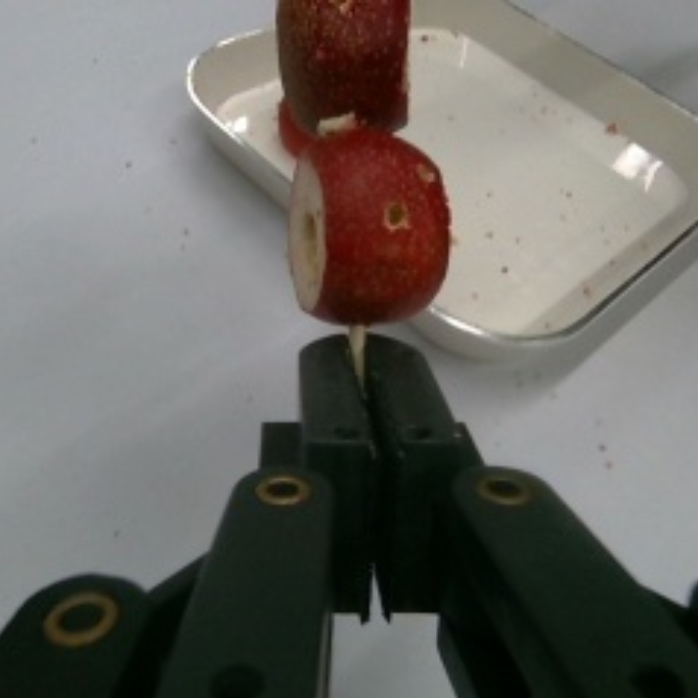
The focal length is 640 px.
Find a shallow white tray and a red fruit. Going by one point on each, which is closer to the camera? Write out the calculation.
Shallow white tray: pixel (590, 174), depth ≈ 22.6 cm
Red fruit: pixel (370, 209), depth ≈ 7.6 cm
Compare the depths: 7.6 < 22.6
Answer: red fruit
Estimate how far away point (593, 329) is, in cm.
18.7
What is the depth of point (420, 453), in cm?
7.4
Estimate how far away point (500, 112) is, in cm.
24.0
